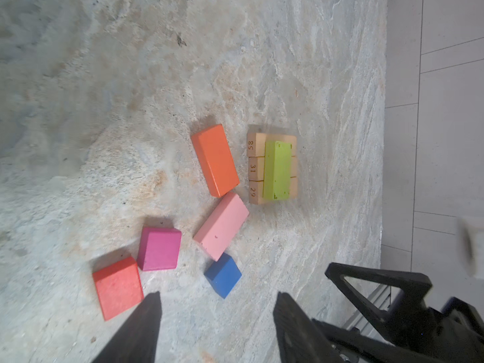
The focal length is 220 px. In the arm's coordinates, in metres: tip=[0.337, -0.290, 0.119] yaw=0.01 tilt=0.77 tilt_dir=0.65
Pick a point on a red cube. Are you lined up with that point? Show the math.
Red cube: at (119, 286)
Going straight down, the gripper lands at: (130, 239)
Gap right in the picture ≈ -0.013 m
Gap up in the picture ≈ -0.027 m
Picture right, in the arm's axes = (cos(yaw), sin(yaw)) = (cos(0.01), sin(0.01)) = (1.000, 0.010)
Picture up, in the arm's axes = (-sin(yaw), cos(yaw)) = (-0.010, 1.000)
Move = gap right × picture right + gap up × picture up = -0.013 × (1.000, 0.010) + (-0.027) × (-0.010, 1.000) = (-0.013, -0.027) m
New position = tip + move = (0.337, -0.290) + (-0.013, -0.027) = (0.324, -0.317) m
Length of the move = √((-0.013)² + (-0.027)²) = 0.030 m
Lined up (within 0.02 m)? 0.030 ≥ 0.02, so no
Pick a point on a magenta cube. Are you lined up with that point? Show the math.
Magenta cube: at (159, 250)
Going straight down, the gripper lands at: (130, 239)
Gap right in the picture ≈ 0.017 m
Gap up in the picture ≈ -0.008 m
Picture right, in the arm's axes = (cos(yaw), sin(yaw)) = (cos(0.01), sin(0.01)) = (1.000, 0.010)
Picture up, in the arm's axes = (-sin(yaw), cos(yaw)) = (-0.010, 1.000)
Move = gap right × picture right + gap up × picture up = 0.017 × (1.000, 0.010) + (-0.008) × (-0.010, 1.000) = (0.017, -0.008) m
New position = tip + move = (0.337, -0.290) + (0.017, -0.008) = (0.354, -0.298) m
Length of the move = √(0.017² + (-0.008)²) = 0.019 m
Lined up (within 0.02 m)? 0.019 < 0.02, so yes
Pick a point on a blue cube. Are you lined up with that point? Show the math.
Blue cube: at (223, 274)
Going straight down, the gripper lands at: (130, 239)
Gap right in the picture ≈ 0.086 m
Gap up in the picture ≈ -0.047 m
Picture right, in the arm's axes = (cos(yaw), sin(yaw)) = (cos(0.01), sin(0.01)) = (1.000, 0.010)
Picture up, in the arm's axes = (-sin(yaw), cos(yaw)) = (-0.010, 1.000)
Move = gap right × picture right + gap up × picture up = 0.086 × (1.000, 0.010) + (-0.047) × (-0.010, 1.000) = (0.086, -0.046) m
New position = tip + move = (0.337, -0.290) + (0.086, -0.046) = (0.423, -0.336) m
Length of the move = √(0.086² + (-0.046)²) = 0.098 m
Lined up (within 0.02 m)? 0.098 ≥ 0.02, so no
